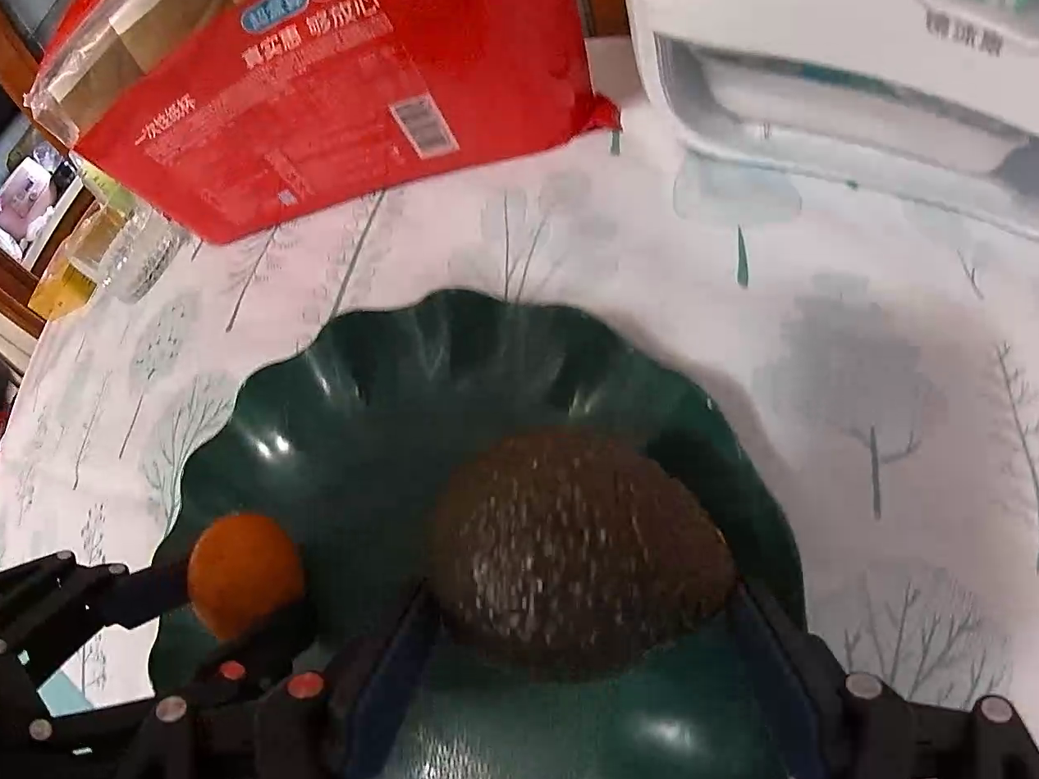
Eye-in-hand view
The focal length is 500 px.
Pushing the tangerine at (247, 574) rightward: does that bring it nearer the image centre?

Yes

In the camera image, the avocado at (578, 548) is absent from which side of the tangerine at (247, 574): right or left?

Left

